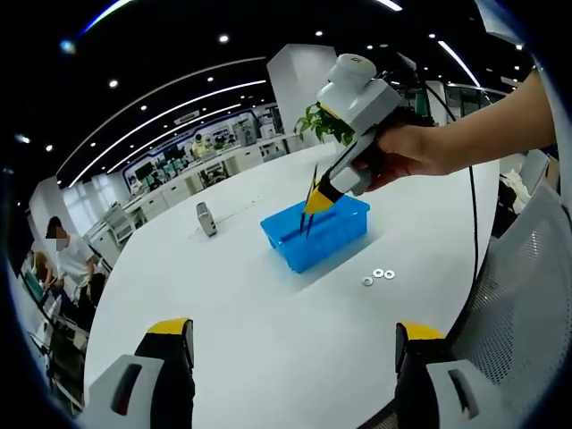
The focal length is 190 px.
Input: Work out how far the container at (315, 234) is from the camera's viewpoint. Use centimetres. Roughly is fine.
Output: The camera is 27 centimetres from the container at (315, 234).
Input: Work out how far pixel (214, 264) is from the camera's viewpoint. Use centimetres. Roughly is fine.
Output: The camera is 36 centimetres from pixel (214, 264).
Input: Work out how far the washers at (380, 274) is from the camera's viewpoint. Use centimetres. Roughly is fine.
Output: The camera is 25 centimetres from the washers at (380, 274).
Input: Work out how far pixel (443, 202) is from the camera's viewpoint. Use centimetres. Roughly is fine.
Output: The camera is 34 centimetres from pixel (443, 202).
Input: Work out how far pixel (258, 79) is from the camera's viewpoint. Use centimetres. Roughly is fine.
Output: The camera is 346 centimetres from pixel (258, 79).
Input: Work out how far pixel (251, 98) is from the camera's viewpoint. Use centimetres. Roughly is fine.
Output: The camera is 395 centimetres from pixel (251, 98).
